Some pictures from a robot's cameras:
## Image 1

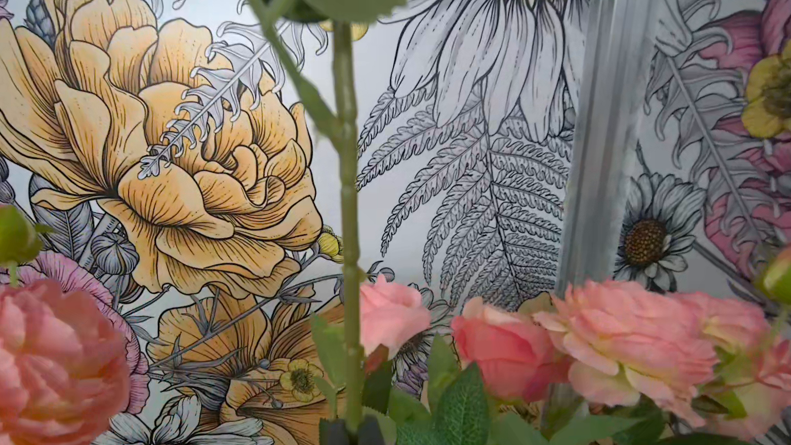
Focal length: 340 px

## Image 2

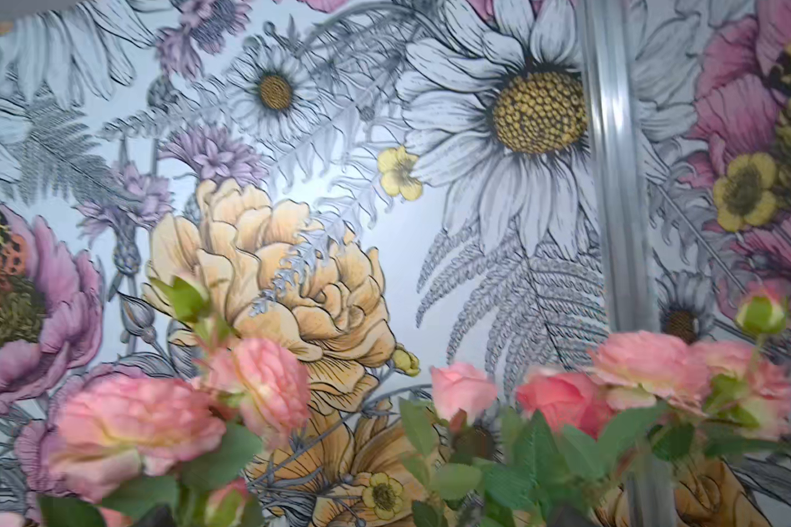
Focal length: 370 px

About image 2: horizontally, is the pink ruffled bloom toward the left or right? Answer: Right.
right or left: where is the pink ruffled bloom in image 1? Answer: Right.
